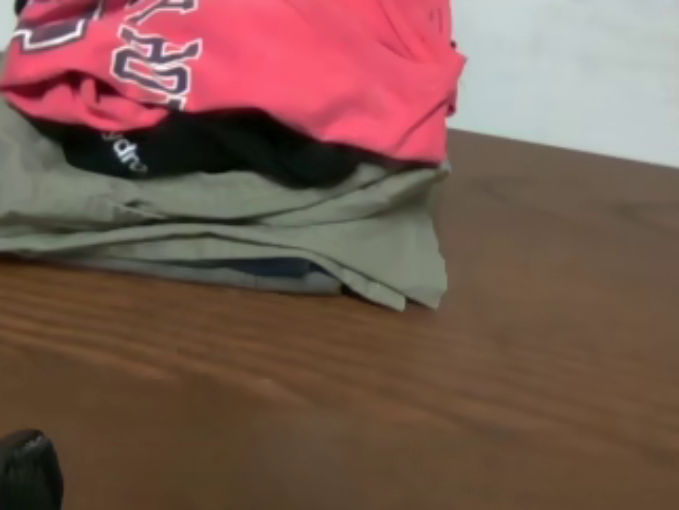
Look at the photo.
Input: Should the TCP slide left or right to align with the T-shirt at pixel (x=190, y=20)?
Output: Left
Input: how far left or right do the fingers have to go to be in line with the black garment at pixel (x=218, y=142)
Use cm.
Output: 8.9 centimetres left
Input: For alignment with the T-shirt at pixel (x=190, y=20), how much vertical motion in the tool frame does the gripper need? Use cm.
Output: 0.8 centimetres up
Input: How far forward along the gripper's pointing direction does the T-shirt at pixel (x=190, y=20) sit relative to the gripper's fingertips? Use cm.
Output: 30.4 centimetres
Input: Along the gripper's axis, how far is the black garment at pixel (x=218, y=142) ahead of the jaws? Use cm.
Output: 27.5 centimetres
